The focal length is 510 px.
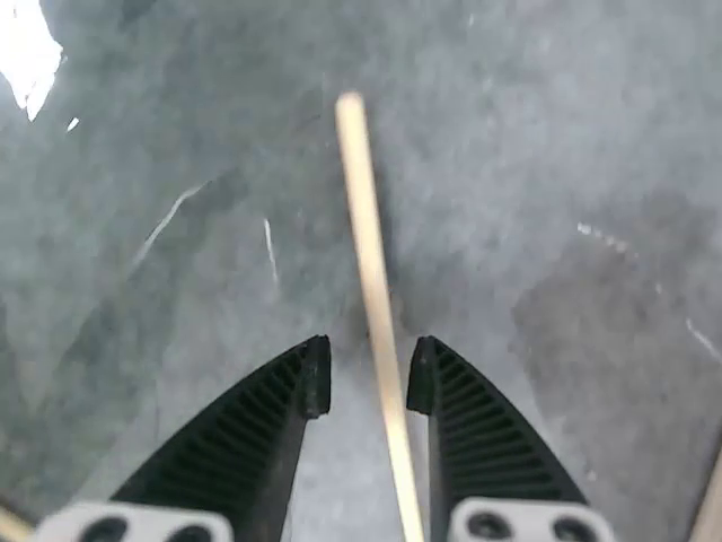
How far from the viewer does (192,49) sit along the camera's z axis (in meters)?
0.108

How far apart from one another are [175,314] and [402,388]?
6.4 cm

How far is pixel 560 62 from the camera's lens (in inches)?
4.42

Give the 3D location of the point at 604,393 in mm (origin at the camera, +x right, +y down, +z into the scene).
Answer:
(66, 35, 145)

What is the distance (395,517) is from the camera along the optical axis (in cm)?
16.2

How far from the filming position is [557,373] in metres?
0.142

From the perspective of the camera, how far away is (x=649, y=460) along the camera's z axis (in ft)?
0.509

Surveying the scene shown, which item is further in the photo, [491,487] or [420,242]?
[420,242]

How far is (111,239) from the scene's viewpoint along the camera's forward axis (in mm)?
123

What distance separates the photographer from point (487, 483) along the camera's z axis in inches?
3.34

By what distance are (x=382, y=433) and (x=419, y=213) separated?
0.067 meters

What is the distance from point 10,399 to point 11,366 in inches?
0.43

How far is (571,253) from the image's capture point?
0.422 feet

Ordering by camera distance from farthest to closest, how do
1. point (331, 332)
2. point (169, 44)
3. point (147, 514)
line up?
1. point (331, 332)
2. point (169, 44)
3. point (147, 514)

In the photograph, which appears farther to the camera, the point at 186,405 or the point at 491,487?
the point at 186,405

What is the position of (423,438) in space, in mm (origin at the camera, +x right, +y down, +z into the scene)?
(15, 49, 149)

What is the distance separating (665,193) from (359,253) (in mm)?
76

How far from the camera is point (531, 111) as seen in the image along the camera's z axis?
116mm

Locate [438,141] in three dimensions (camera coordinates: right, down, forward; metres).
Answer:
(0.015, -0.030, 0.117)

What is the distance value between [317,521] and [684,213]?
0.137 metres

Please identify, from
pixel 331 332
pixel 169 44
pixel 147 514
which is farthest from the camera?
pixel 331 332

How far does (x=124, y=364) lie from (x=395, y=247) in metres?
0.079

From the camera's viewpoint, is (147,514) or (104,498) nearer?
(147,514)
